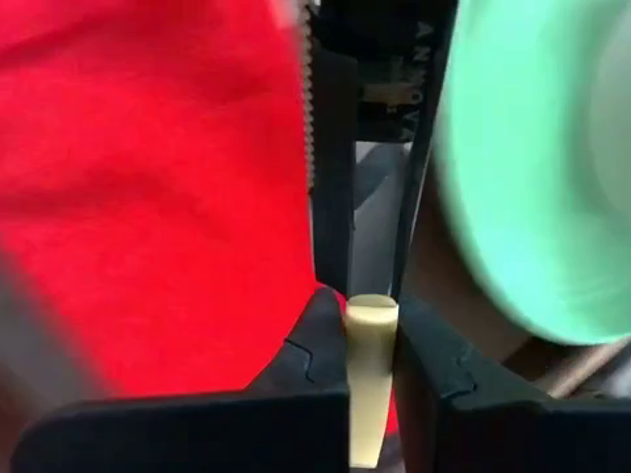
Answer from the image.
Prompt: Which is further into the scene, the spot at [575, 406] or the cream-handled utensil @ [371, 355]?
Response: The cream-handled utensil @ [371, 355].

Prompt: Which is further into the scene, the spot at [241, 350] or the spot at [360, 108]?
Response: The spot at [241, 350].

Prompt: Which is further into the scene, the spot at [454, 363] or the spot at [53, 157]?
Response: The spot at [53, 157].

